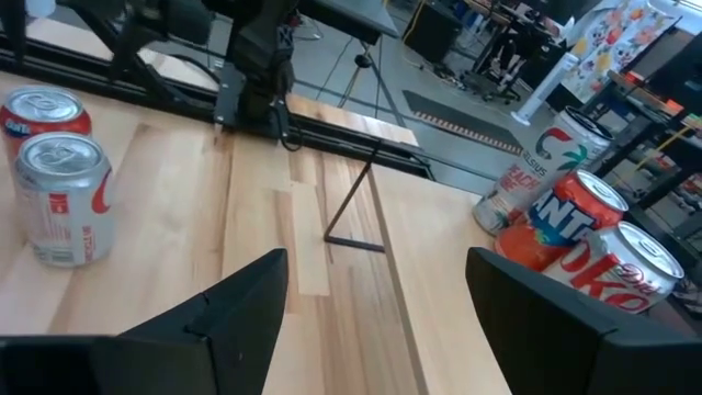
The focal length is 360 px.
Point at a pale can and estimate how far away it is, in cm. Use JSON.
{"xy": [574, 140], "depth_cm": 34.6}
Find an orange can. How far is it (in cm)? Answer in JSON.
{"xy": [581, 207], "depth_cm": 31.8}
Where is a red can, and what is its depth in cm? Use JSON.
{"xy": [42, 109], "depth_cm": 31.0}
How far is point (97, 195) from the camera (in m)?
0.302
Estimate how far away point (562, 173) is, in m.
0.364
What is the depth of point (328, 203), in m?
0.573
